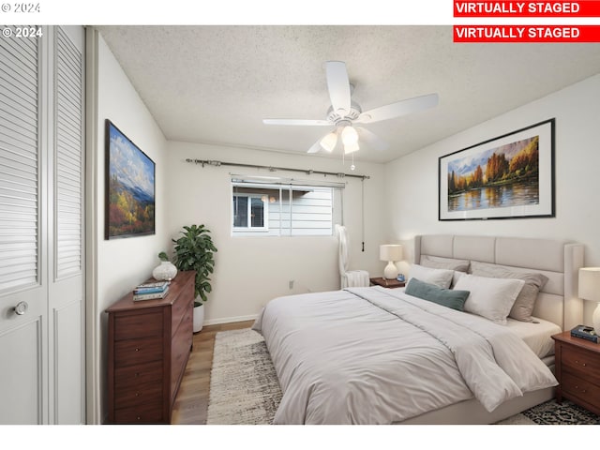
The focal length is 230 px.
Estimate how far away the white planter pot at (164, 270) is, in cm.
218.6
